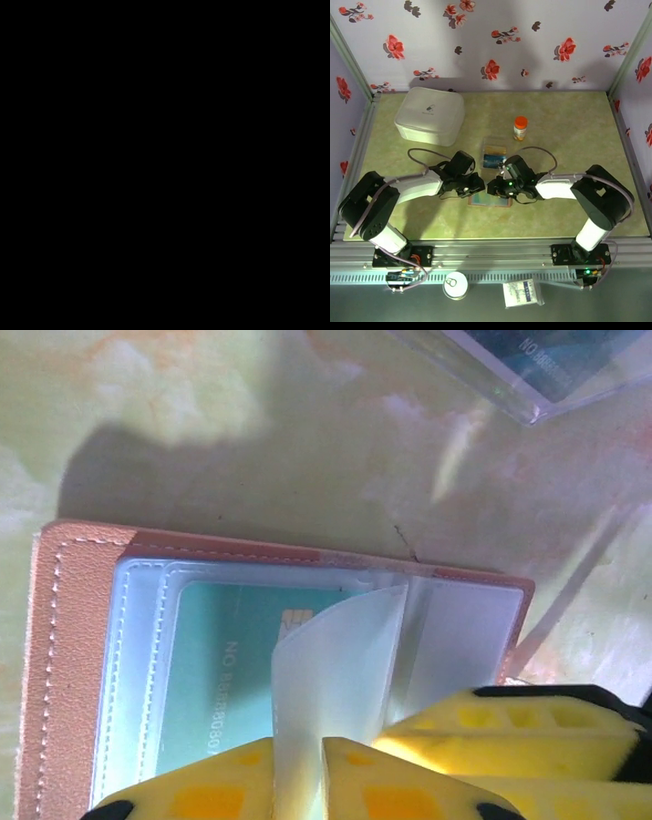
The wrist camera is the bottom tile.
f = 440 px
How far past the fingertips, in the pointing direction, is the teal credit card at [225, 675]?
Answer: approximately 0.5 centimetres
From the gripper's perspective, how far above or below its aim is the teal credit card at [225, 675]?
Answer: up: 1.1 centimetres
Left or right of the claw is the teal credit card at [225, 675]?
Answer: left
